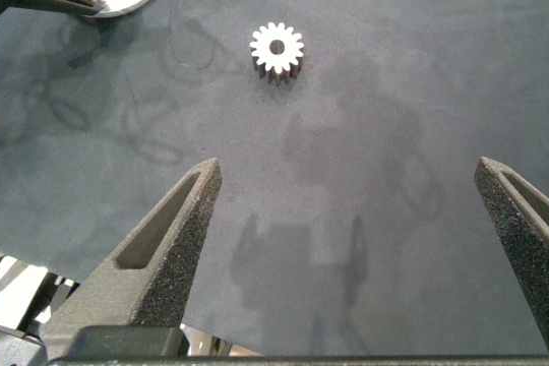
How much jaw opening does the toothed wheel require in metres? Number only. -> 0.047
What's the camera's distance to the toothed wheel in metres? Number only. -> 0.319
